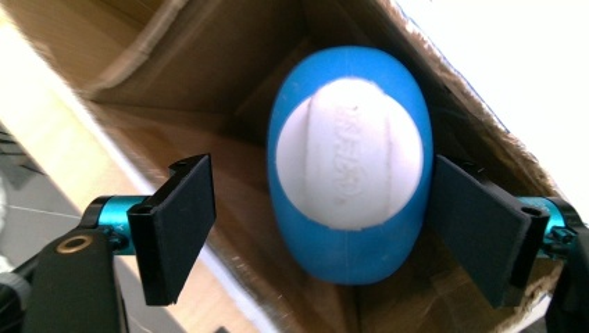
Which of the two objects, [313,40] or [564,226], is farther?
[313,40]

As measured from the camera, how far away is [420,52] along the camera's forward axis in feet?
0.302

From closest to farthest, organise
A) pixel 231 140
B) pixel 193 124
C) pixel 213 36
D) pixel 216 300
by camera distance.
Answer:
pixel 213 36 → pixel 193 124 → pixel 231 140 → pixel 216 300

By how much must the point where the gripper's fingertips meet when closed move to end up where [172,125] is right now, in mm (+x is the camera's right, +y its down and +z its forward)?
(-68, -26, 31)

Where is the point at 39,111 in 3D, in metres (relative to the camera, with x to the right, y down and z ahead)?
(-0.270, -0.058, 0.317)

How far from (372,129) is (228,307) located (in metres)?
0.264

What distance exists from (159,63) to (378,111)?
83 millimetres

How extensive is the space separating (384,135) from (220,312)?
0.271m

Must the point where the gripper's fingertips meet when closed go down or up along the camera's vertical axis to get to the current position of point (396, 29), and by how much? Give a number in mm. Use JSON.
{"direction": "up", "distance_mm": 50}

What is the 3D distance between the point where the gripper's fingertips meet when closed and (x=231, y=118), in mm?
156

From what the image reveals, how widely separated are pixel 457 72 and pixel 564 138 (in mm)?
213

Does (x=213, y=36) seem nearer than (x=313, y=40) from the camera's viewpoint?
Yes

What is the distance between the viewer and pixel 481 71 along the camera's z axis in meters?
0.235

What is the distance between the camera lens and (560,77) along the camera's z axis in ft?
0.743

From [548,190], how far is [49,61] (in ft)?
0.552

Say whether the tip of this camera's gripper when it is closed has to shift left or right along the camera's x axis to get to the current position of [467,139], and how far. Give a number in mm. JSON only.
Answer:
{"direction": "right", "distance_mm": 44}

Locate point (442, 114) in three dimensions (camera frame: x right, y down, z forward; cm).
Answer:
(5.7, -1.9, 11.4)

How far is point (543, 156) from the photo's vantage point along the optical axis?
23.4cm

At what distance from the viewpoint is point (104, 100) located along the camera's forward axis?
0.348 feet

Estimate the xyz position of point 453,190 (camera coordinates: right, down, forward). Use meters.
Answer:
(0.046, 0.007, 0.085)

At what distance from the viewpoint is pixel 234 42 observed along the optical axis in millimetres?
152

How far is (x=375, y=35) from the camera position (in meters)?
0.114

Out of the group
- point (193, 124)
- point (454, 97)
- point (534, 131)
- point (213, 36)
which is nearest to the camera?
point (454, 97)

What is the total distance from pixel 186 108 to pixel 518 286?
16.4 cm

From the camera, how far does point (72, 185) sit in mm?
322

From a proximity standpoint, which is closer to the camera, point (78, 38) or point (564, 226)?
point (564, 226)

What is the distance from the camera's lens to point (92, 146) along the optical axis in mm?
311
